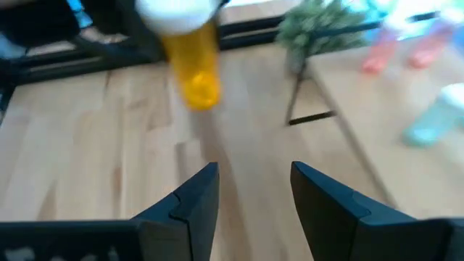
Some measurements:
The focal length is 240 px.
Before grasping the bottle at <442, 117>, should you move the gripper right?

yes

Is the bottle at <442, 117> still farther away than 6 inches along the line the tool tip is pointing?

no

